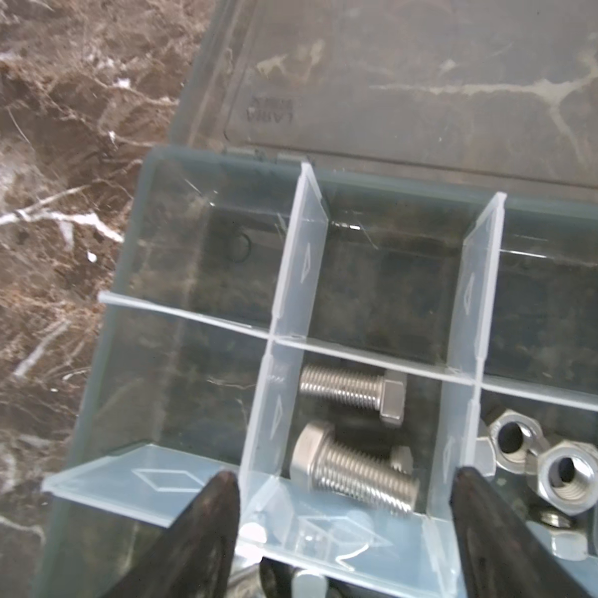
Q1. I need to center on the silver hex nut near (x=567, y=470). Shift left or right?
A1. I'm going with right.

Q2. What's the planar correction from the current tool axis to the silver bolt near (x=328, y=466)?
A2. You'd move 1cm left and 4cm down.

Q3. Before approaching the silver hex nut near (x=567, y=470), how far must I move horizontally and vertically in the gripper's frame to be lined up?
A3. Move 9cm right and 3cm down.

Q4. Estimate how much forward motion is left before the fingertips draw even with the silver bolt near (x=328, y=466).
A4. Still 4cm.

